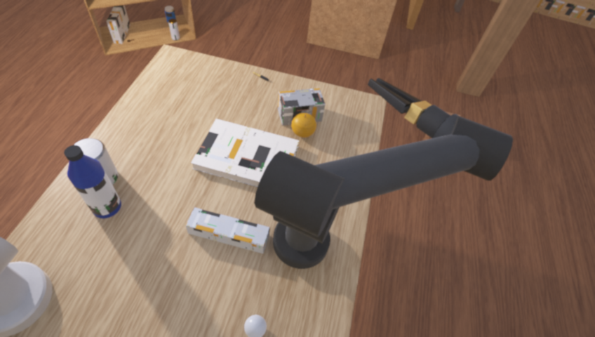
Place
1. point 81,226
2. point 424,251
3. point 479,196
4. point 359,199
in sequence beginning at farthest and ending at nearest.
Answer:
point 479,196, point 424,251, point 81,226, point 359,199

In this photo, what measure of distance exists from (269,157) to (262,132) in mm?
89

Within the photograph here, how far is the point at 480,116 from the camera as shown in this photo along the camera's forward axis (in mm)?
2370

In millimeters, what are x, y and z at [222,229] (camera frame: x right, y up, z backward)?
(-166, -135, -824)

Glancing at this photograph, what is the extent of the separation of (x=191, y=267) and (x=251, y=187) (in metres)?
0.244

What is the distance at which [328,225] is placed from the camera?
0.685 meters

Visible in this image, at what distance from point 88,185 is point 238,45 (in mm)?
2028

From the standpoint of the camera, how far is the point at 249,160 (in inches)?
37.80

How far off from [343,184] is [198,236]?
42.7 cm

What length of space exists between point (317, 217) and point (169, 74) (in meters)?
0.850

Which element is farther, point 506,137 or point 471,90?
point 471,90

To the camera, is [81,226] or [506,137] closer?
[506,137]

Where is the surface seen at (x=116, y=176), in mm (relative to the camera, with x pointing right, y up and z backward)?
(-440, -20, -914)

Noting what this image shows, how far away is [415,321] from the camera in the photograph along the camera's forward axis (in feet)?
5.164

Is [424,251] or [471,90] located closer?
[424,251]

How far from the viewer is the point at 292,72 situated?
8.084 ft

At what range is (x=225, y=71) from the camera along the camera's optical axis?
3.922 ft

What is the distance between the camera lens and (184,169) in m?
0.957

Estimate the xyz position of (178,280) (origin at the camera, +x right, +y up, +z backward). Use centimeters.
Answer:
(-25.0, -23.5, -78.8)

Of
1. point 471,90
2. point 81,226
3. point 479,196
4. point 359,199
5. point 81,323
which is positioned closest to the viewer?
point 359,199

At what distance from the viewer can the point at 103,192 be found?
795mm

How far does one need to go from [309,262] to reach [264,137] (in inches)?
14.65

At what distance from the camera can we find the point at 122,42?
8.117 ft
